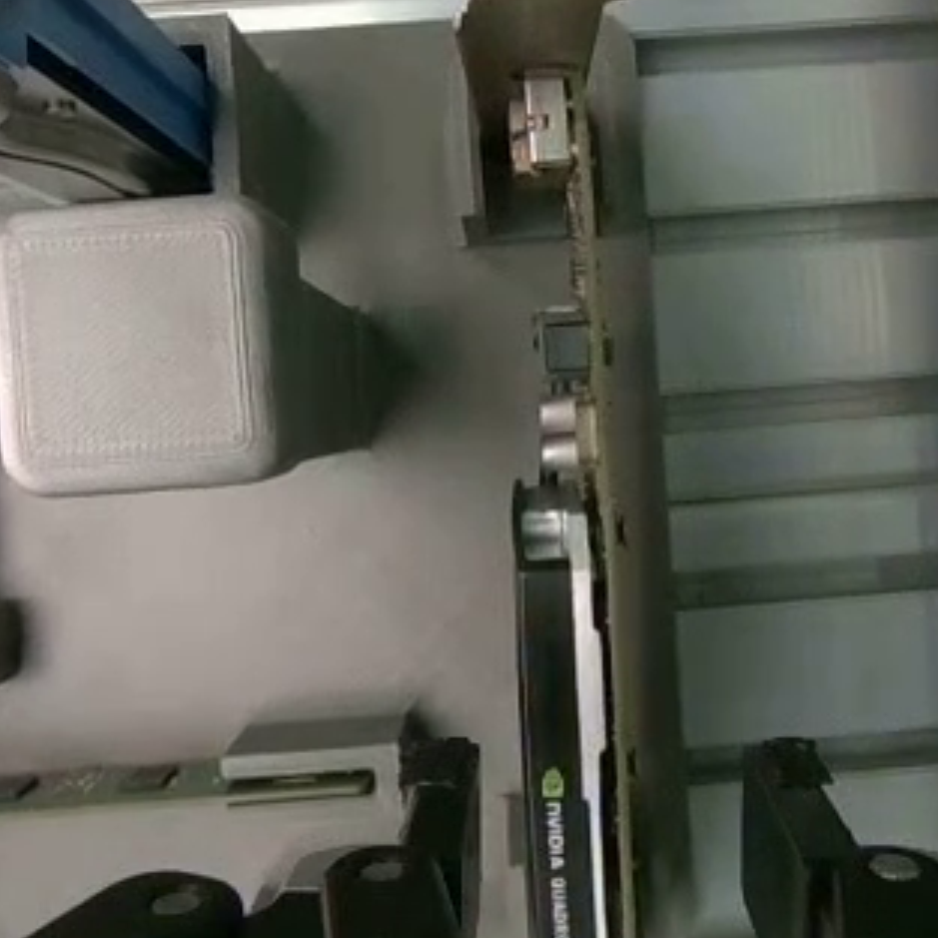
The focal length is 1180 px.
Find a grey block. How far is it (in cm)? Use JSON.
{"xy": [166, 349], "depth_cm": 11.5}
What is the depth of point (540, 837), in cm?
18.4
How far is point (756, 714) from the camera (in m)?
0.27
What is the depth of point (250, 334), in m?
0.12
